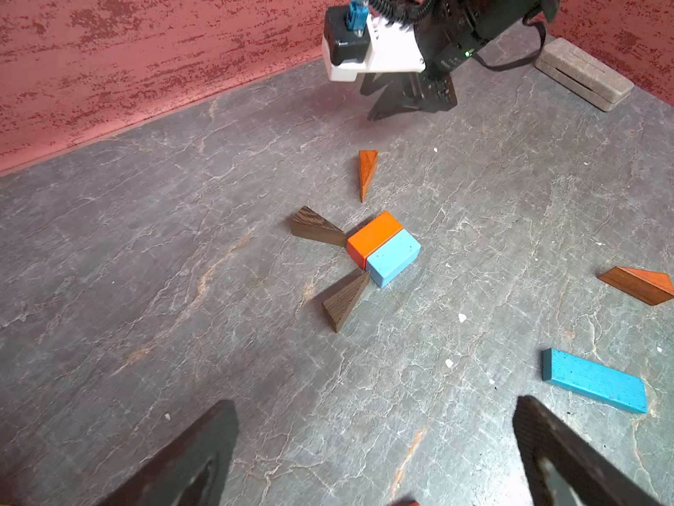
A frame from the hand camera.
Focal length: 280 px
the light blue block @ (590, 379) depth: 27.3 centimeters.
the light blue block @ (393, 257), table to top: 2.9 centimeters.
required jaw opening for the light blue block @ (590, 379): 3.3 centimeters.
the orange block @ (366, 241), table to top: 3.0 centimeters.
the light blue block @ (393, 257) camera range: 30.4 centimeters.
